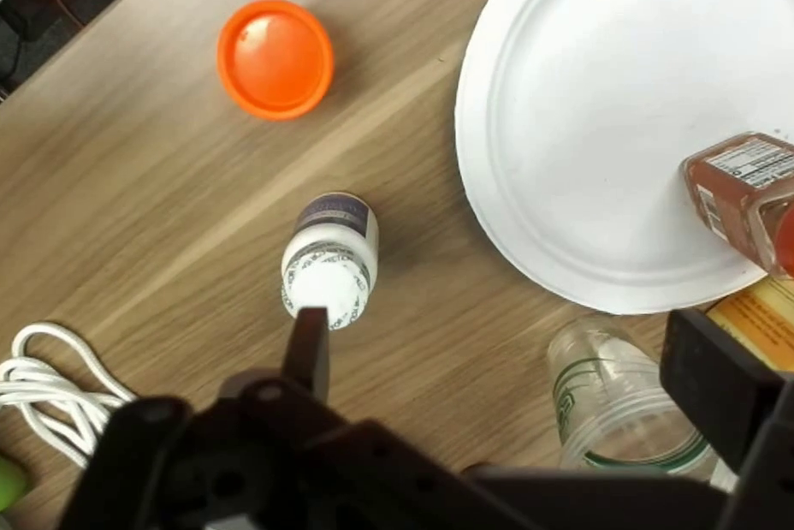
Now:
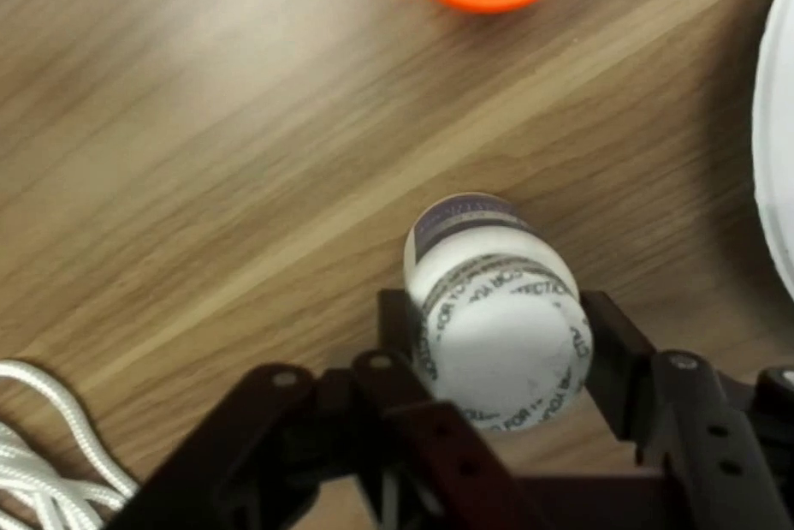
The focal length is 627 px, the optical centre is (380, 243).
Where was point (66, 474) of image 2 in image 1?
[86, 389]
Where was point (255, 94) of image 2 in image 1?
[173, 150]
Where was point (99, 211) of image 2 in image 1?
[86, 226]
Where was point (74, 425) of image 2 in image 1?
[86, 359]
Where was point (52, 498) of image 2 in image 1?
[78, 404]
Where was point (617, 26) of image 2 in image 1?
[386, 96]
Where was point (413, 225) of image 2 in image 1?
[279, 222]
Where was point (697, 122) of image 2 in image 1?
[443, 148]
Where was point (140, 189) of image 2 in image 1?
[110, 211]
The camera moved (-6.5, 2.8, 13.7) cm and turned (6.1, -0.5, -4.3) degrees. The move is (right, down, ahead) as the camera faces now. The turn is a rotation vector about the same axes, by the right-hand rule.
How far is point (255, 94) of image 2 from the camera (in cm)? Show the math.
Same point in image 1: (173, 150)
Lens distortion: small
Corrected for the turn = (173, 150) rotated by (-6.1, 0.5, 4.3) degrees = (186, 203)
Disparity in y = 203 - 94 = 109 px
Pixels from centre = 203 - 243 = -40 px
Depth = (focal length * move down - pixels from centre * move ahead) / disparity = (627 * 2.8 - (-40) * 13.7) / 109 = (1755.6 - (-548)) / 109 = 2303.6 / 109 = 21.1 cm
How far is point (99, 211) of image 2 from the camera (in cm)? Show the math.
Same point in image 1: (86, 226)
Lens distortion: small
Corrected for the turn = (86, 226) rotated by (-6.1, 0.5, 4.3) degrees = (92, 271)
Disparity in y = 271 - 211 = 60 px
Pixels from centre = 271 - 243 = 28 px
Depth = (focal length * move down - pixels from centre * move ahead) / disparity = (627 * 2.8 - 28 * 13.7) / 60 = (1755.6 - 383.6) / 60 = 1372 / 60 = 22.9 cm
